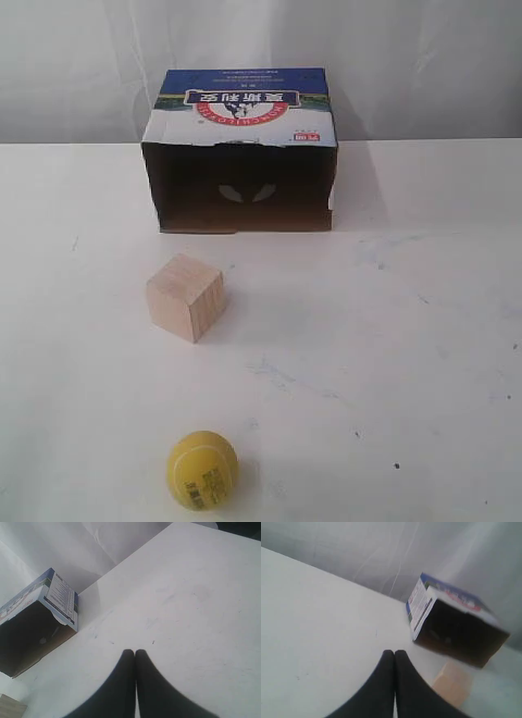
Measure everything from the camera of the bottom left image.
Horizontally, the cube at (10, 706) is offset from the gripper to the left.
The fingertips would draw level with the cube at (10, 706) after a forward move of 8.4 in.
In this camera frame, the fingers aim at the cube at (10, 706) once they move down.
